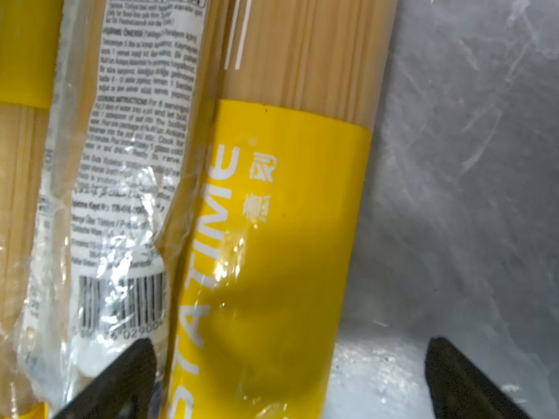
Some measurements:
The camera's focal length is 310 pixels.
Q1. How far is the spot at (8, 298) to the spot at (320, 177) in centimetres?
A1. 14.0

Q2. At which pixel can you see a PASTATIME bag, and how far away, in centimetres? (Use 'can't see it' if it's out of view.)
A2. (281, 221), 10.8 cm

